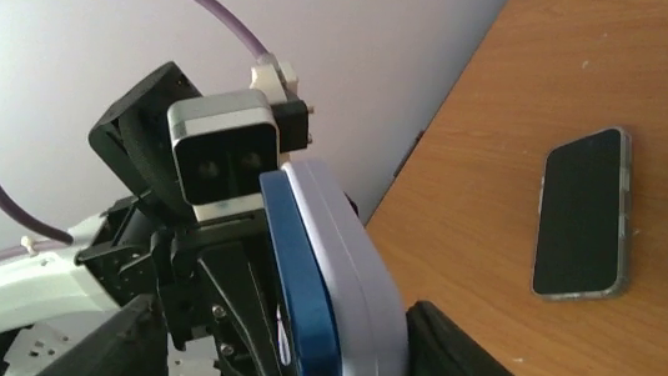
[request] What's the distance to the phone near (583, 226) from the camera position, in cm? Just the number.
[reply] 38.1
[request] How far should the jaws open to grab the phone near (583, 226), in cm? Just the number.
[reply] 7.3
